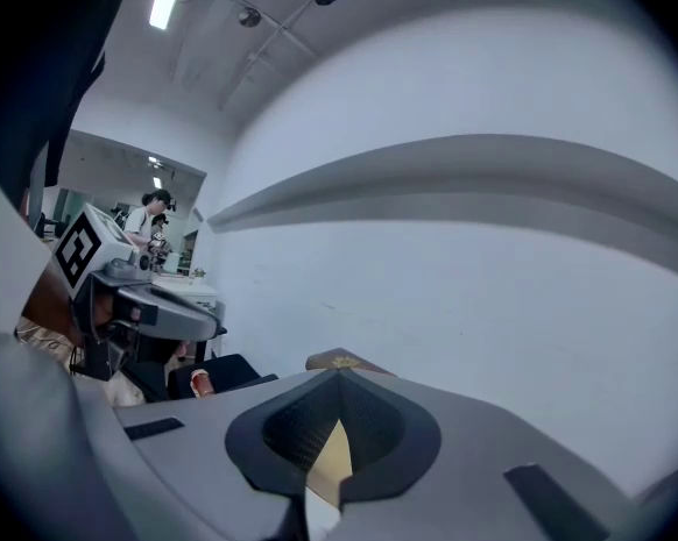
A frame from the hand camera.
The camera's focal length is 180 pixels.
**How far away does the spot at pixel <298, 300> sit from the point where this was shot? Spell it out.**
seventy-seven centimetres

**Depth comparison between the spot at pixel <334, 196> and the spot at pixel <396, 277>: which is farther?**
the spot at pixel <334, 196>

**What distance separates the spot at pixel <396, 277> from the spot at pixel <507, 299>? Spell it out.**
thirty-one centimetres

